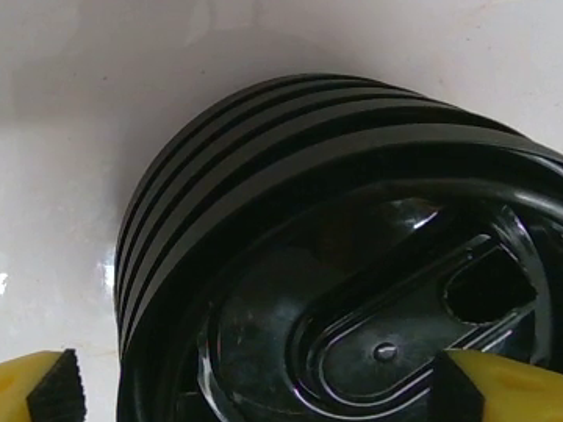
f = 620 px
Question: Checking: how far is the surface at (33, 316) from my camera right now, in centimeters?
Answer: 15.3 centimeters

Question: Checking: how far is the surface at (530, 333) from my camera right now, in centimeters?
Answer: 11.1 centimeters

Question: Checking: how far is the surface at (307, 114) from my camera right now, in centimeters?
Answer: 10.4 centimeters

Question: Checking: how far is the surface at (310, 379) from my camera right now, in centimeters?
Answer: 10.7 centimeters

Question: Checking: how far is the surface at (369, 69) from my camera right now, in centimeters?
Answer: 14.9 centimeters

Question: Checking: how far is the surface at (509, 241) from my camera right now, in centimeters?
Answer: 10.0 centimeters

